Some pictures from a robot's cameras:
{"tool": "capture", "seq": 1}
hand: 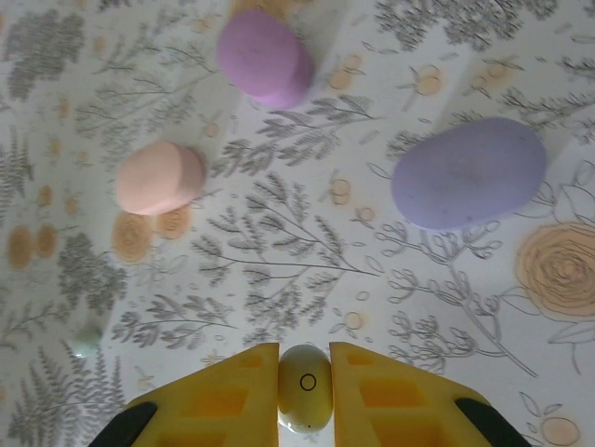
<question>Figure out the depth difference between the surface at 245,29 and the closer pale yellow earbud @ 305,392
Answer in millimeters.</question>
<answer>114</answer>
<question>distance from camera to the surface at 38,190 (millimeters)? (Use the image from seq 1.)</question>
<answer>320</answer>
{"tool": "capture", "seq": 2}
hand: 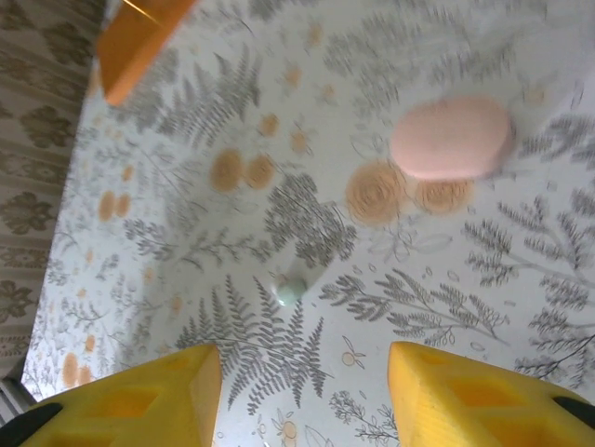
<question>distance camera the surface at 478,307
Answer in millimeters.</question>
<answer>186</answer>
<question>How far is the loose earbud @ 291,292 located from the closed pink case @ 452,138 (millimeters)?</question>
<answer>135</answer>
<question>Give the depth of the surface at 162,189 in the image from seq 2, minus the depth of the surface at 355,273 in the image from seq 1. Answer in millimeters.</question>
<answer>192</answer>
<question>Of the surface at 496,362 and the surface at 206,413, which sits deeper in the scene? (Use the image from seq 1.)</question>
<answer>surface at 496,362</answer>
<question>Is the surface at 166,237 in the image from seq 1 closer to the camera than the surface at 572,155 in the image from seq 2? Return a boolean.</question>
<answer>false</answer>
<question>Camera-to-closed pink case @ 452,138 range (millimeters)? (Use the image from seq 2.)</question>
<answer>182</answer>
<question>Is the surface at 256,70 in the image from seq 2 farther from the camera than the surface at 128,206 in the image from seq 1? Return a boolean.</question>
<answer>true</answer>
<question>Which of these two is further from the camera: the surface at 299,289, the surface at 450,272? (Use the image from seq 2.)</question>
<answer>surface at 299,289</answer>
